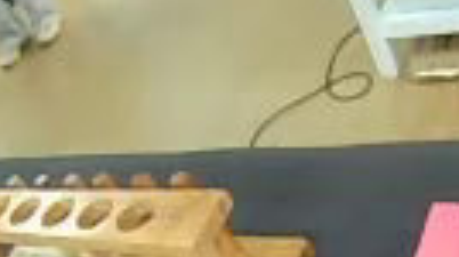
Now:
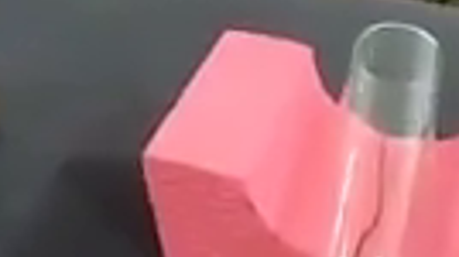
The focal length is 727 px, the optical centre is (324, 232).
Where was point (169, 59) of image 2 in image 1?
[408, 207]
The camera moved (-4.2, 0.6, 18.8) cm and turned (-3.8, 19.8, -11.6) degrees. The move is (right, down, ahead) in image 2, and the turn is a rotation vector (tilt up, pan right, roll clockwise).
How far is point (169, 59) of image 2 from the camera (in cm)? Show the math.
Match in image 1: (408, 207)
Lens distortion: too large to triangulate
Depth by eye ~ 20.6 cm
